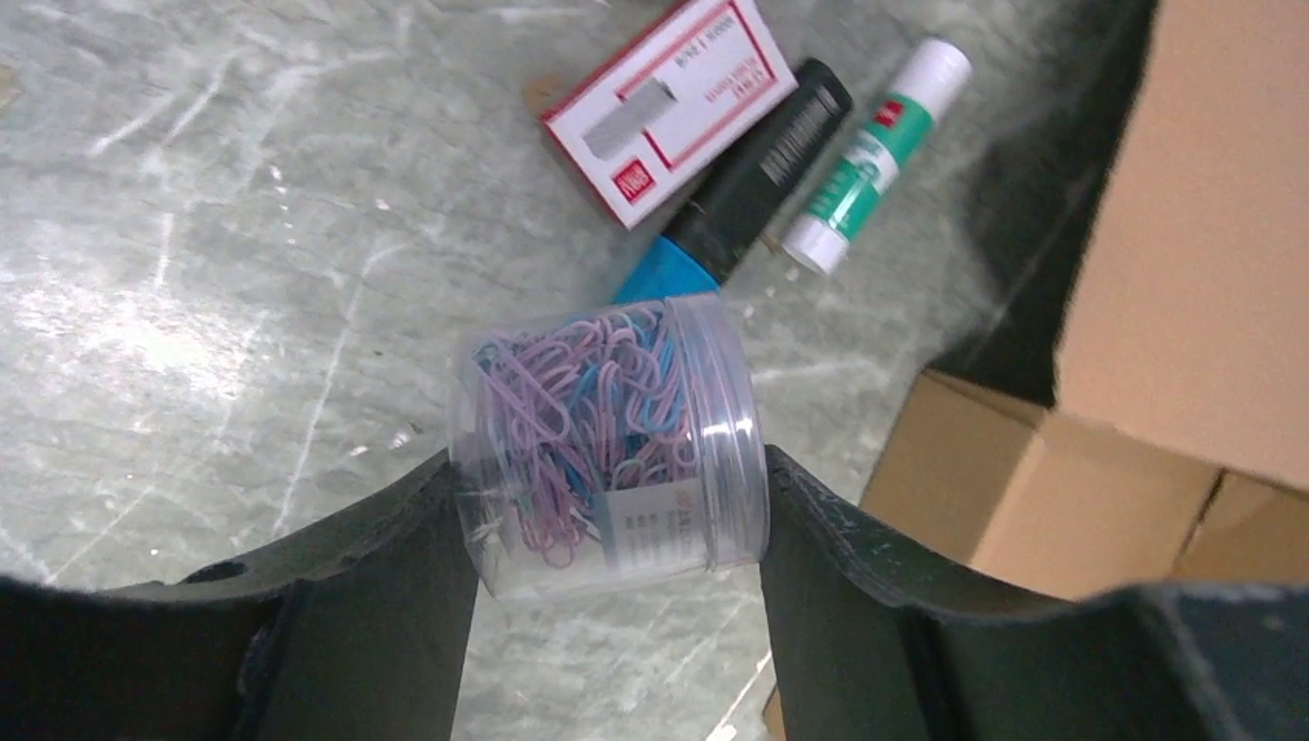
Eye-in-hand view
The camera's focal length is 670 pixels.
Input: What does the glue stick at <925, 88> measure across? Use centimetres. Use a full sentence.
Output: A grasp on the glue stick at <925, 88> requires a jaw opening of about 1.8 centimetres.
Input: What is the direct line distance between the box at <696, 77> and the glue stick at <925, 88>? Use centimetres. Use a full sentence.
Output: Going straight from the box at <696, 77> to the glue stick at <925, 88> covers 8.0 centimetres.
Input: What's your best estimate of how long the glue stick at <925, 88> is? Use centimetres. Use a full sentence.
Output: At full length, the glue stick at <925, 88> measures close to 8.4 centimetres.
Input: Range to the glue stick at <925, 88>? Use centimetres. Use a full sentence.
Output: The z-distance from the camera to the glue stick at <925, 88> is 21.3 centimetres.
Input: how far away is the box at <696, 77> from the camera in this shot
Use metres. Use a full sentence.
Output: Relative to the camera, the box at <696, 77> sits at a depth of 0.188 metres.
